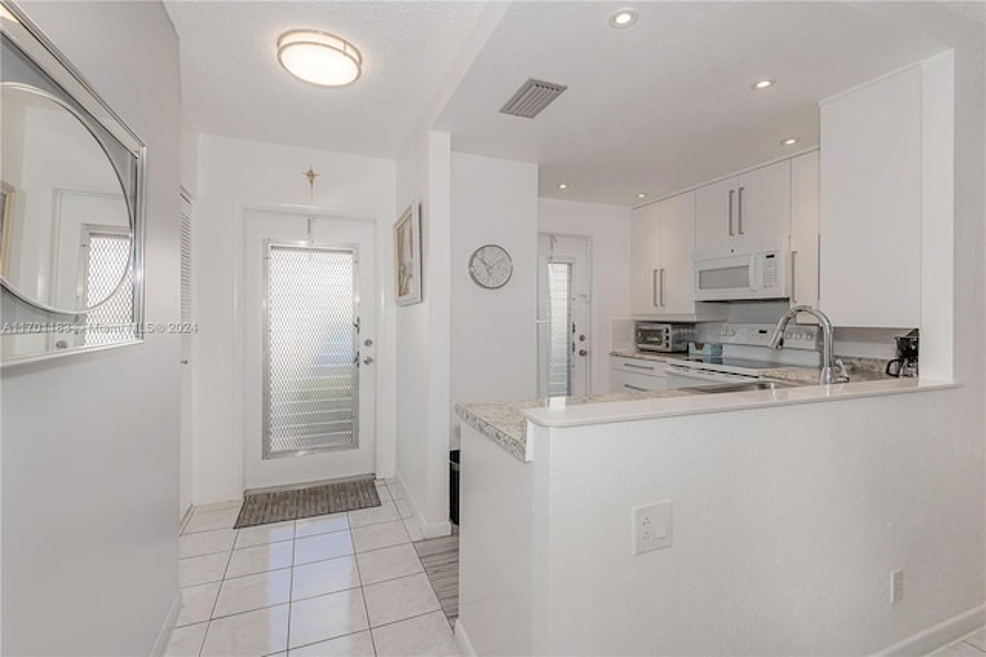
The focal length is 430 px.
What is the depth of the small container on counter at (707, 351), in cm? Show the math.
Edge pixels: (688, 349), (722, 351)
True size ~ 29.3 cm
Size in the image = sqrt((722 - 688)**2 + (351 - 349)**2) = 34 px
Distance from the camera = focal length * true size / size in the image = 430 * 29.3 / 34 = 370.6 cm
